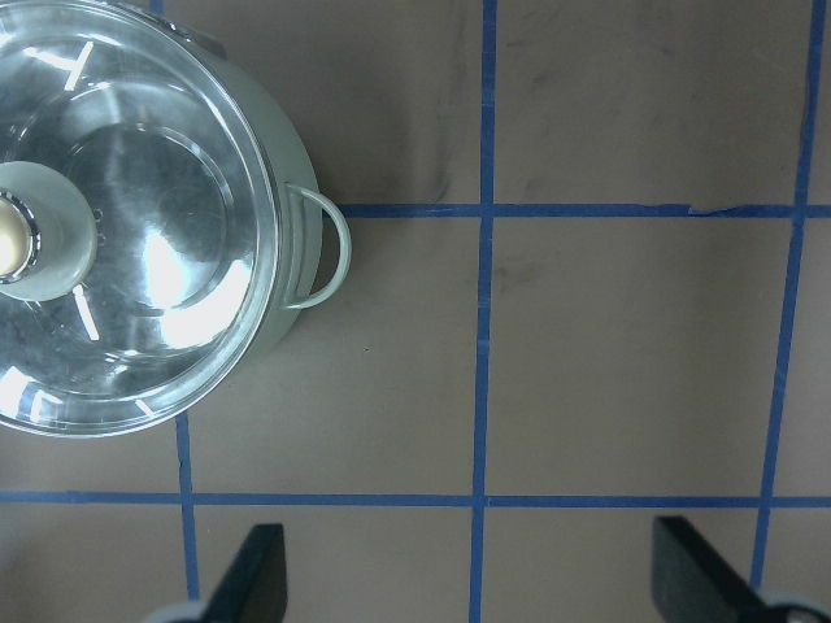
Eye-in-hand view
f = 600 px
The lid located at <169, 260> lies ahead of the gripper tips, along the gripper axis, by 10.7 inches.
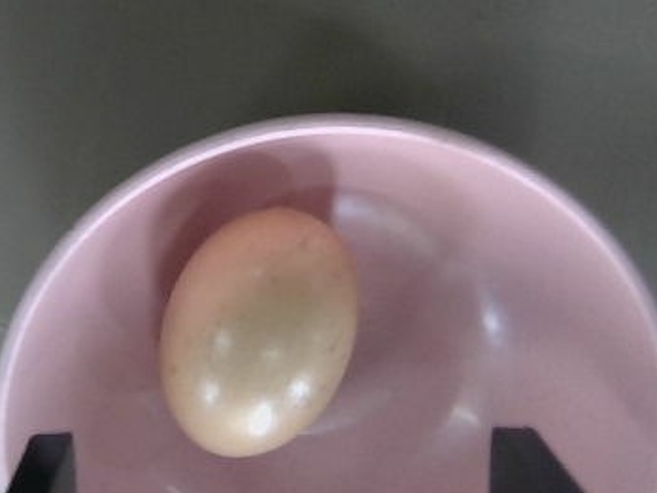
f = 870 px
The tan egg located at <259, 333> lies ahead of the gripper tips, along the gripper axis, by 1.2 inches.
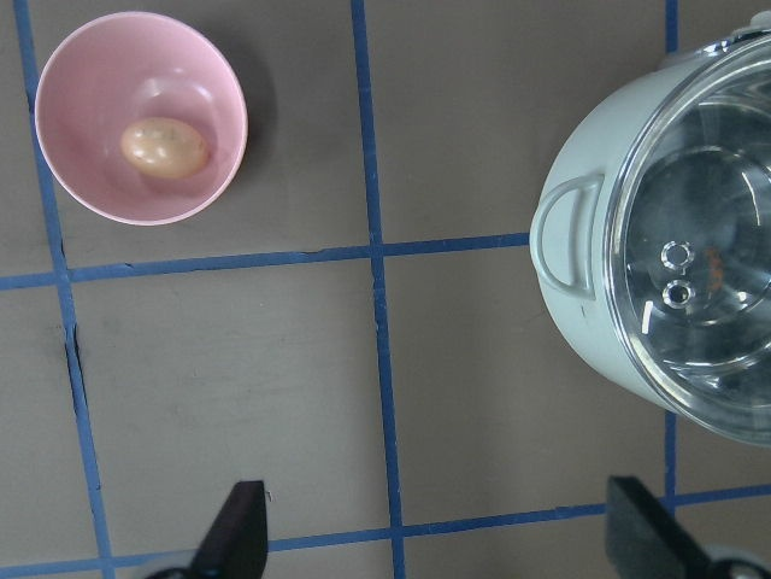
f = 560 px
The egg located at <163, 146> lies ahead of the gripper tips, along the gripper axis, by 9.9 inches.
